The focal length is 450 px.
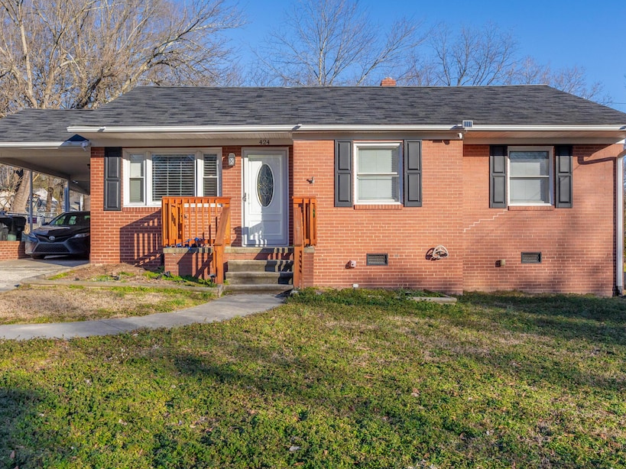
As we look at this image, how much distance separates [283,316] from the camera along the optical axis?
616 centimetres

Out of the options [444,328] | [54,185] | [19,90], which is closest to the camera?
[444,328]

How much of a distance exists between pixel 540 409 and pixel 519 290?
6.40 meters

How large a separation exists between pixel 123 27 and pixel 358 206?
1827cm

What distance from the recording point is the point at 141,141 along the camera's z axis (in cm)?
958

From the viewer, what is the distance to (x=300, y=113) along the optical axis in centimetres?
959

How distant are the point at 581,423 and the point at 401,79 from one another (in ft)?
88.9

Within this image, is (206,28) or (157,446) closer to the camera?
(157,446)

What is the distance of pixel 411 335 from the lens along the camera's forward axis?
212 inches

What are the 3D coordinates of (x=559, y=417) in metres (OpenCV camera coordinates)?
(1.76, 1.30, 3.25)

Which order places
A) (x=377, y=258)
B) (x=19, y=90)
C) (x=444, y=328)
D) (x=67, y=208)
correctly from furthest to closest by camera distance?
1. (x=19, y=90)
2. (x=67, y=208)
3. (x=377, y=258)
4. (x=444, y=328)

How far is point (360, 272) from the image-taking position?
8.69 metres

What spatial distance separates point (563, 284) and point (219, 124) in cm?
770

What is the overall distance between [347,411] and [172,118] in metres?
7.91

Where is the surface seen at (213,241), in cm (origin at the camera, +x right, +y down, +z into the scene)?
(-205, 15, 930)

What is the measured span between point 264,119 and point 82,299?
4.89 metres

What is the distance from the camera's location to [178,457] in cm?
260

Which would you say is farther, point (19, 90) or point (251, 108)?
point (19, 90)

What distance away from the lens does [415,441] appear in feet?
9.30

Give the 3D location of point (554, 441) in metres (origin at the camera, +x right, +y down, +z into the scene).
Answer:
(1.53, 1.32, 2.89)

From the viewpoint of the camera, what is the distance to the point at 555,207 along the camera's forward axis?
30.4 ft

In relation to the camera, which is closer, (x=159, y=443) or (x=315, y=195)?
(x=159, y=443)

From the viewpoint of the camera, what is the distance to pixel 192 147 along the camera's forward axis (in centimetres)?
975
